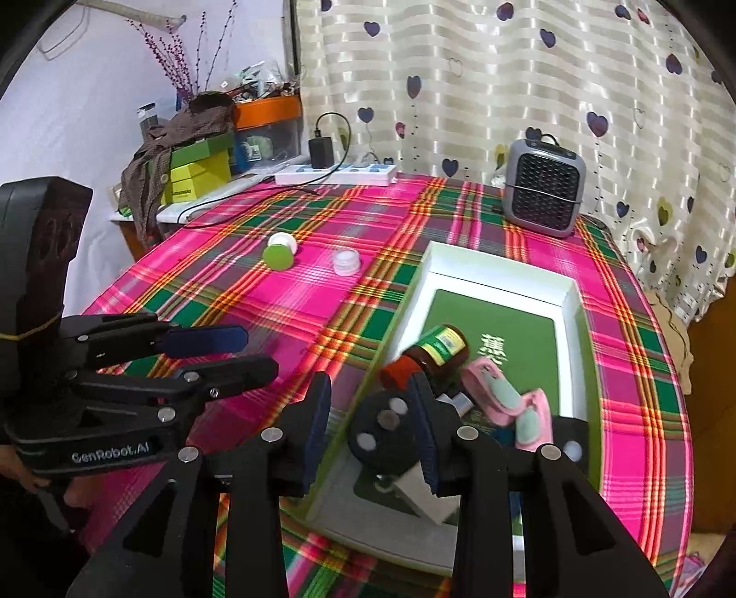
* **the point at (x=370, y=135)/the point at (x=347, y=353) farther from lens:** The point at (x=370, y=135).
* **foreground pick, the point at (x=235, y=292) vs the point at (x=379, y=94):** The point at (x=235, y=292).
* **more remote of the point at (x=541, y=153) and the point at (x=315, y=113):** The point at (x=315, y=113).
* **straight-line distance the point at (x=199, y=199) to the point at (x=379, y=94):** 53 cm.
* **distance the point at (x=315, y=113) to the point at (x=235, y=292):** 66 cm.
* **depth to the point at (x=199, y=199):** 56 cm.
